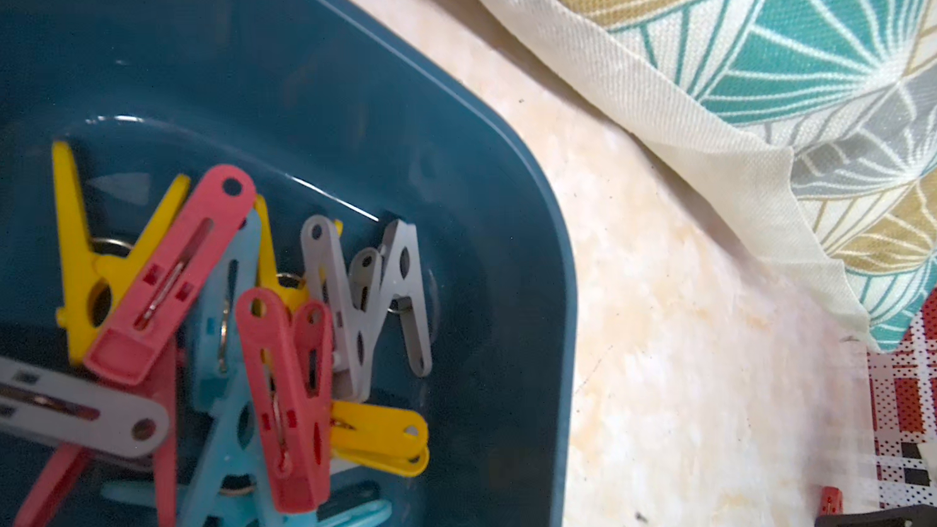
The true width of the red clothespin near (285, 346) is 21 millimetres.
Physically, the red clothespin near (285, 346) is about 52 millimetres in length.
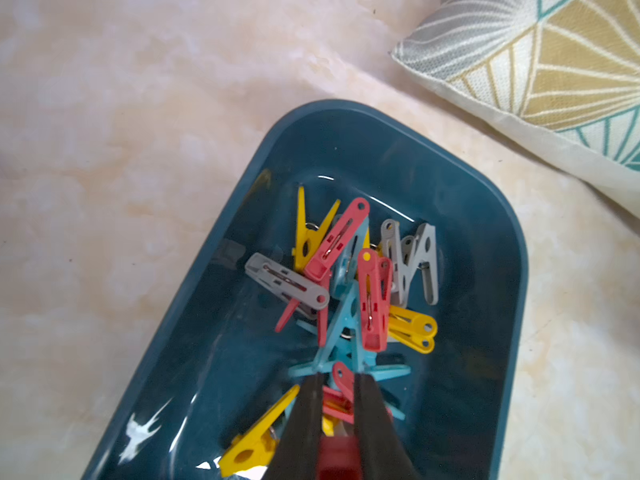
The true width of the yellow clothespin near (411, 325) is 26 millimetres.
